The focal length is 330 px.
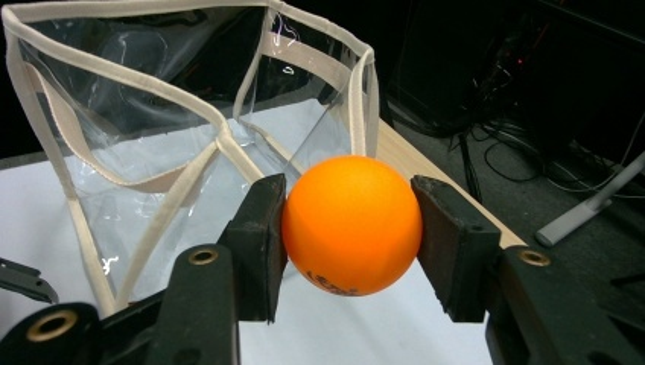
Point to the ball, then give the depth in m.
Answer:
[352,225], 0.079 m

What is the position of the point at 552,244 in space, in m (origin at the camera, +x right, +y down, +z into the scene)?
(0.865, 0.233, 1.228)

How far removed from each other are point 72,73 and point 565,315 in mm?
305

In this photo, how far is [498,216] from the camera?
1328mm

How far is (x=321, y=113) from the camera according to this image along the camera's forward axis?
54.0cm

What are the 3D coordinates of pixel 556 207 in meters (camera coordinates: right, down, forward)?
(1.000, 0.110, 1.403)

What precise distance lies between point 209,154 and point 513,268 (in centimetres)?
16.6

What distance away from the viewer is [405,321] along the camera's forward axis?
31.4 centimetres

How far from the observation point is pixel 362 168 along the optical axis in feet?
0.289

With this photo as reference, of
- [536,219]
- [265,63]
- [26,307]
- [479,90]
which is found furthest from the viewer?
[479,90]

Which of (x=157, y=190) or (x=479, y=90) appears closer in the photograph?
(x=157, y=190)

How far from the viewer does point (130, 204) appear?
366 millimetres

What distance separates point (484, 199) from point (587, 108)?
0.502 metres

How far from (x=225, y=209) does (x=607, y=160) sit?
6.074 feet

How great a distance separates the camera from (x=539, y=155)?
1551 millimetres

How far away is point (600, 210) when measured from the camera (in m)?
1.380

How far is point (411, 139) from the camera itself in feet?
5.312

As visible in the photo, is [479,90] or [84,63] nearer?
[84,63]
